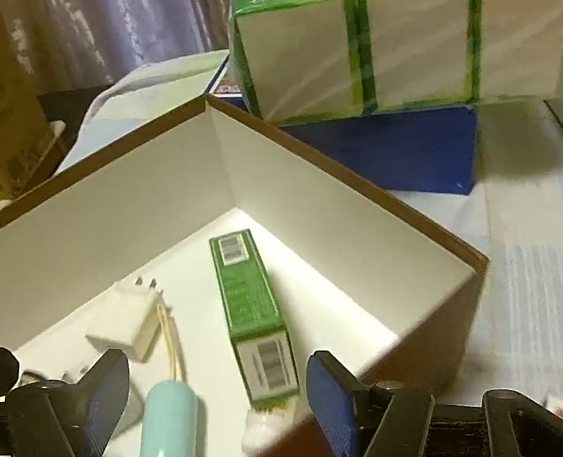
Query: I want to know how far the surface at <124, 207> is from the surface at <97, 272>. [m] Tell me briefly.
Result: Estimated: 0.059 m.
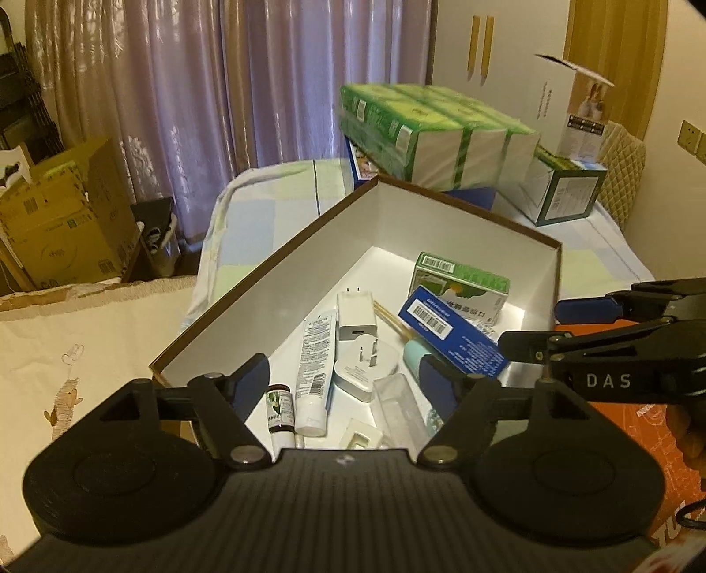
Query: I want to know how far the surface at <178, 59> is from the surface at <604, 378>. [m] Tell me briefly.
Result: Estimated: 1.553 m.
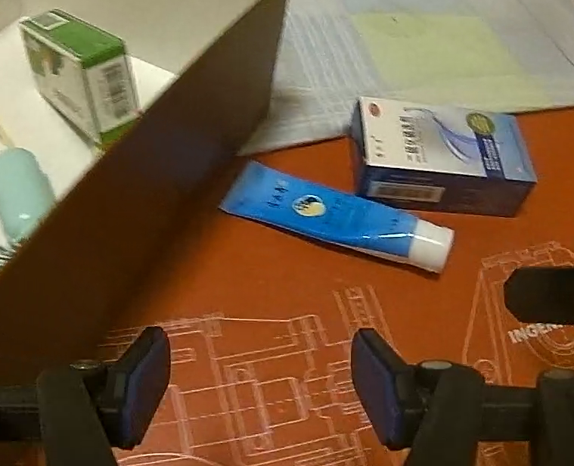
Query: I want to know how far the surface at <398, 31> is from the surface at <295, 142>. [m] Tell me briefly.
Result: Estimated: 0.179 m.
